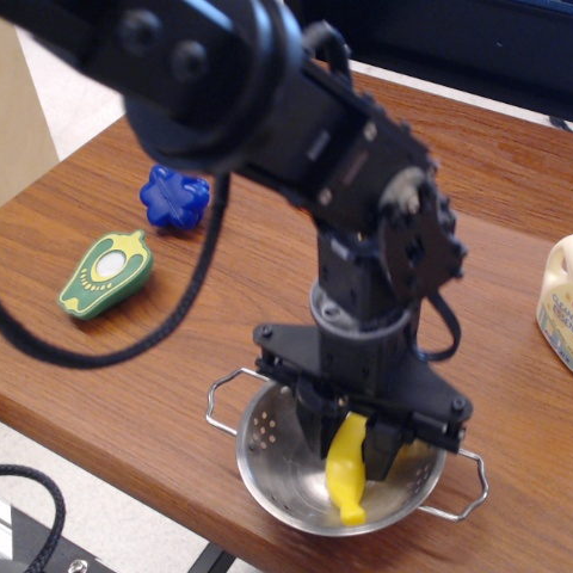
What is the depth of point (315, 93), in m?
0.185
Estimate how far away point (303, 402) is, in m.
0.324
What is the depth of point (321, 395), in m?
0.324
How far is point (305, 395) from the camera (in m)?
0.321
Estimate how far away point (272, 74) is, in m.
0.158
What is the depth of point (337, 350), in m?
0.291
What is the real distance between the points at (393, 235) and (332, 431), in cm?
15.6
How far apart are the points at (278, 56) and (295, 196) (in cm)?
4.7
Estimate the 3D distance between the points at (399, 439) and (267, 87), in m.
0.191
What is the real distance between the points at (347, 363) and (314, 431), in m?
0.058
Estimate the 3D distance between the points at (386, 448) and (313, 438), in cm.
4.2
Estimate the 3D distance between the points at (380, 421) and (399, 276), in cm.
9.3
